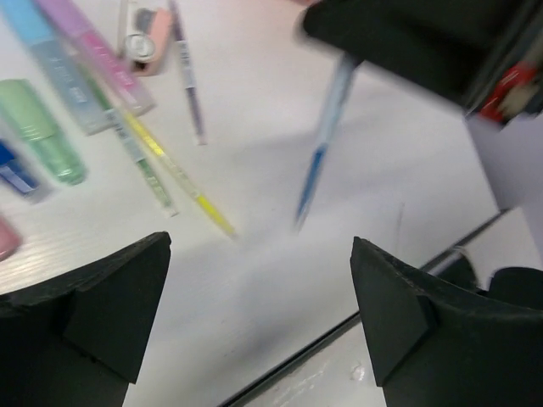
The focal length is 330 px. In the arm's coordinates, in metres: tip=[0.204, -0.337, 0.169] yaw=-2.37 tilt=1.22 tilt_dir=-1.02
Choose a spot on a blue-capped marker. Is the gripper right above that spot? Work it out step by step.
Blue-capped marker: pixel (15, 175)
Spot straight below the gripper: (169, 269)
Gap right in the image ≈ -0.114 m
Gap up in the image ≈ 0.055 m
Image right, in the arm's axes = (cos(yaw), sin(yaw)) = (cos(-2.37), sin(-2.37)) = (-0.717, -0.697)
Image up, in the arm's axes = (-sin(yaw), cos(yaw)) = (0.697, -0.717)
Move = gap right × image right + gap up × image up = -0.114 × (-0.717, -0.697) + 0.055 × (0.697, -0.717) = (0.120, 0.040) m
Goal = tip + move = (0.204, -0.337) + (0.120, 0.040) = (0.324, -0.297) m
Length of the move = √(0.120² + 0.040²) = 0.126 m
Lined up (within 0.02 m)? 0.126 ≥ 0.02, so no
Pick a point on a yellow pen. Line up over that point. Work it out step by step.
Yellow pen: pixel (138, 127)
Spot straight below the gripper: (169, 269)
Gap right in the image ≈ -0.040 m
Gap up in the image ≈ 0.117 m
Image right, in the arm's axes = (cos(yaw), sin(yaw)) = (cos(-2.37), sin(-2.37)) = (-0.717, -0.697)
Image up, in the arm's axes = (-sin(yaw), cos(yaw)) = (0.697, -0.717)
Move = gap right × image right + gap up × image up = -0.040 × (-0.717, -0.697) + 0.117 × (0.697, -0.717) = (0.110, -0.056) m
Goal = tip + move = (0.204, -0.337) + (0.110, -0.056) = (0.314, -0.393) m
Length of the move = √(0.110² + (-0.056)²) = 0.123 m
Lined up to begin with (within 0.02 m)? 0.123 ≥ 0.02, so no
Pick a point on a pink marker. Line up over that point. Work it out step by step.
Pink marker: pixel (63, 12)
Spot straight below the gripper: (169, 269)
Gap right in the image ≈ -0.107 m
Gap up in the image ≈ 0.194 m
Image right, in the arm's axes = (cos(yaw), sin(yaw)) = (cos(-2.37), sin(-2.37)) = (-0.717, -0.697)
Image up, in the arm's axes = (-sin(yaw), cos(yaw)) = (0.697, -0.717)
Move = gap right × image right + gap up × image up = -0.107 × (-0.717, -0.697) + 0.194 × (0.697, -0.717) = (0.212, -0.065) m
Goal = tip + move = (0.204, -0.337) + (0.212, -0.065) = (0.416, -0.402) m
Length of the move = √(0.212² + (-0.065)²) = 0.222 m
Lined up to begin with (within 0.02 m)? 0.222 ≥ 0.02, so no
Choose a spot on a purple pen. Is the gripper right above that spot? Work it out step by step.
Purple pen: pixel (187, 71)
Spot straight below the gripper: (169, 269)
Gap right in the image ≈ -0.004 m
Gap up in the image ≈ 0.184 m
Image right, in the arm's axes = (cos(yaw), sin(yaw)) = (cos(-2.37), sin(-2.37)) = (-0.717, -0.697)
Image up, in the arm's axes = (-sin(yaw), cos(yaw)) = (0.697, -0.717)
Move = gap right × image right + gap up × image up = -0.004 × (-0.717, -0.697) + 0.184 × (0.697, -0.717) = (0.131, -0.129) m
Goal = tip + move = (0.204, -0.337) + (0.131, -0.129) = (0.335, -0.466) m
Length of the move = √(0.131² + (-0.129)²) = 0.184 m
Lined up (within 0.02 m)? 0.184 ≥ 0.02, so no
